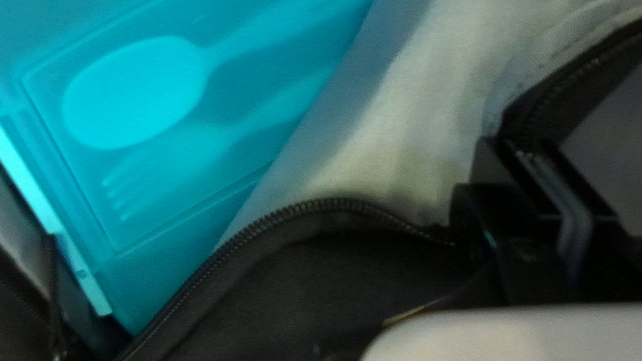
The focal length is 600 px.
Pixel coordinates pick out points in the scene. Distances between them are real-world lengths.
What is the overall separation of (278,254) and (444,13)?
0.284 ft

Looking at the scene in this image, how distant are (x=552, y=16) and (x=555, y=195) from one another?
2.20 inches

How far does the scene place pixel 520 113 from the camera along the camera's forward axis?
14.9 cm

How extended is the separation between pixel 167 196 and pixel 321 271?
0.086m

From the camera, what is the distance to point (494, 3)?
176 mm

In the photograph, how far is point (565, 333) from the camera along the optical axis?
0.289 feet

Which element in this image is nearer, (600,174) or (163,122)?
(163,122)

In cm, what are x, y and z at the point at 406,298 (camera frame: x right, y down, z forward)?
(2.3, 3.2, 16.7)

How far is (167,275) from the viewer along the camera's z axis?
0.248 metres

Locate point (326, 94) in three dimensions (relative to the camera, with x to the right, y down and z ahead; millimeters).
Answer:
(2, -30, 209)

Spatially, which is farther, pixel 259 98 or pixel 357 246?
pixel 259 98

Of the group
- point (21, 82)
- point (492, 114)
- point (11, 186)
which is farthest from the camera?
point (11, 186)

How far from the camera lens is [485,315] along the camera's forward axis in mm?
94

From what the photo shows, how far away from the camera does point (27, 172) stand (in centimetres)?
19.4

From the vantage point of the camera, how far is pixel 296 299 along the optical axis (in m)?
0.173

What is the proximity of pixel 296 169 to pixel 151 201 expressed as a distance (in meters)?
0.065

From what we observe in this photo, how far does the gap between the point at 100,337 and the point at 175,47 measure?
0.390 ft

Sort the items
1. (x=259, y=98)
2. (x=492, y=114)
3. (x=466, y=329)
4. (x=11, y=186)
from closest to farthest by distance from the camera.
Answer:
(x=466, y=329) < (x=492, y=114) < (x=11, y=186) < (x=259, y=98)

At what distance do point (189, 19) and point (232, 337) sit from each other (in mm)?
106

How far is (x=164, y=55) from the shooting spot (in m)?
0.201

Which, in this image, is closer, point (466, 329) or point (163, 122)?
point (466, 329)

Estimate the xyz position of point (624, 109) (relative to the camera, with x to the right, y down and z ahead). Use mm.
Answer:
(282, -66, 583)

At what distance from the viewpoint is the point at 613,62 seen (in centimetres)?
14.4
